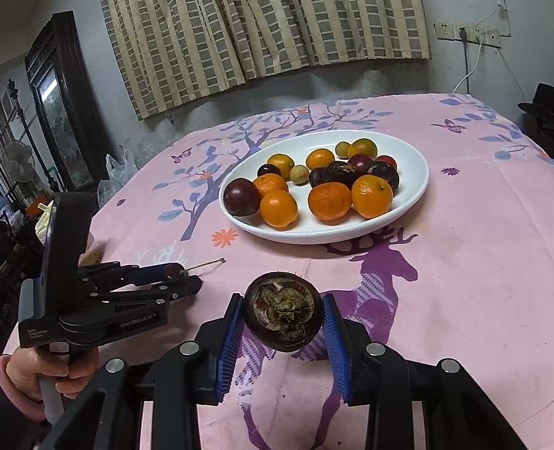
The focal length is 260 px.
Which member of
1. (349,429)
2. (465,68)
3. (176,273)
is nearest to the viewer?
(349,429)

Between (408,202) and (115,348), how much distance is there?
1.018 ft

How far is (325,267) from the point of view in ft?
0.704

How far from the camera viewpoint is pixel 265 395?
0.143 metres

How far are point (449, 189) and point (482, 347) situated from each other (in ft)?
0.610

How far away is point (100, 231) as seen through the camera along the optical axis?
408mm

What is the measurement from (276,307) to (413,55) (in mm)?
1001

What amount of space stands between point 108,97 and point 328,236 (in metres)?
1.640

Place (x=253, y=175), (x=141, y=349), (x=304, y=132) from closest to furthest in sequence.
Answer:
(x=141, y=349)
(x=253, y=175)
(x=304, y=132)

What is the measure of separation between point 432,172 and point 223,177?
0.313m

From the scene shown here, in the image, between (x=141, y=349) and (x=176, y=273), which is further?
(x=176, y=273)

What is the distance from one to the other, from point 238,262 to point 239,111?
1.054 metres

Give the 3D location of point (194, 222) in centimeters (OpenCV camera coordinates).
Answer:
(-11.0, -0.4, 33.1)

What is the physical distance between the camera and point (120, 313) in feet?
0.450

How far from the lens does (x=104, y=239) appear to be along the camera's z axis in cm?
37.9

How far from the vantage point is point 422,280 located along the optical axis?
17.3 centimetres

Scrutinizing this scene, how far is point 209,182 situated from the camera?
416 mm

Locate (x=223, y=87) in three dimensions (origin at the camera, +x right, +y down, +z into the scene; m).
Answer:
(-0.225, -0.571, 0.940)

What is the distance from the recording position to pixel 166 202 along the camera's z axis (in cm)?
40.7

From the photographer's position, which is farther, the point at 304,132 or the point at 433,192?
the point at 304,132

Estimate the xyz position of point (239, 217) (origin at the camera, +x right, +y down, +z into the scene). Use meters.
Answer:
(-0.041, -0.008, 0.277)

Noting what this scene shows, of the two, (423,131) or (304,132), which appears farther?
(304,132)

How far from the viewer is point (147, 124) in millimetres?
1254
